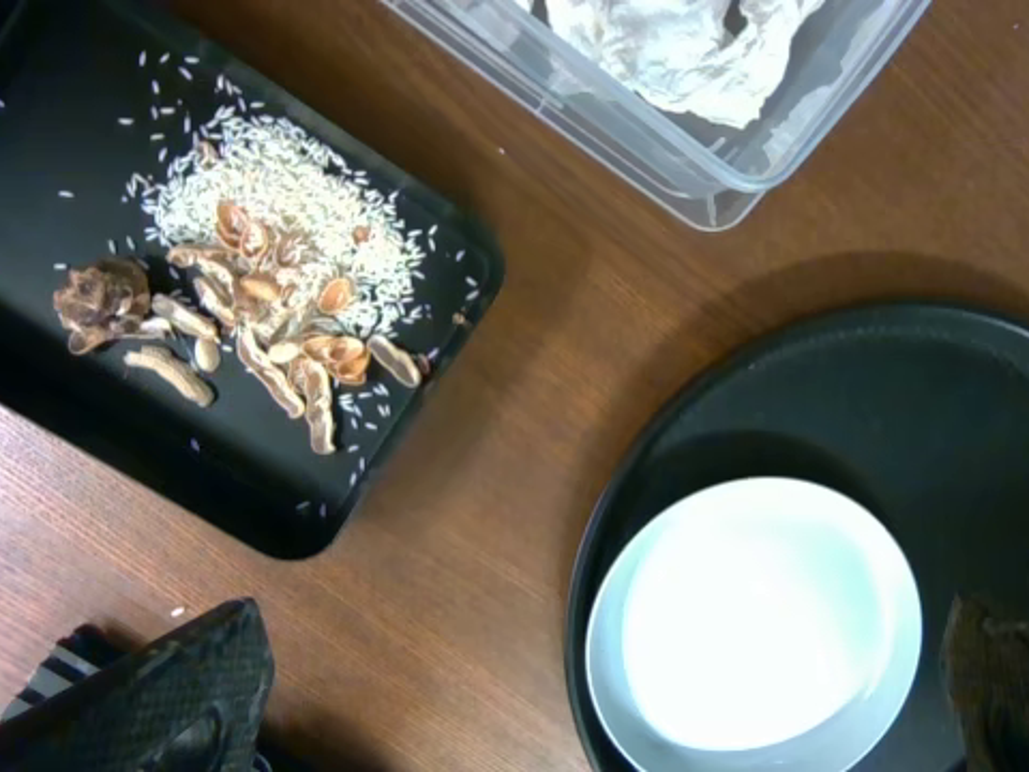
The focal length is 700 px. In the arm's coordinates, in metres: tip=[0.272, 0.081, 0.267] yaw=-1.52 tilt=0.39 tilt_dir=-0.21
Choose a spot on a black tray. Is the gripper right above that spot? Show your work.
Black tray: pixel (26, 146)
Going straight down, the gripper lands at: (557, 407)
Offset right in the picture ≈ -0.252 m
Offset up in the picture ≈ 0.126 m
Picture right, in the arm's axes = (cos(yaw), sin(yaw)) = (cos(-1.52), sin(-1.52)) = (0.051, -0.999)
Picture up, in the arm's axes = (-sin(yaw), cos(yaw)) = (0.999, 0.051)
Move = offset right * picture right + offset up * picture up = -0.252 * (0.051, -0.999) + 0.126 * (0.999, 0.051) = (0.113, 0.258) m
Target = tip + move = (0.272, 0.081) + (0.113, 0.258) = (0.385, 0.339) m
Length of the move = sqrt(0.113^2 + 0.258^2) = 0.282 m
Lined up (within 0.02 m)? 0.282 >= 0.02, so no
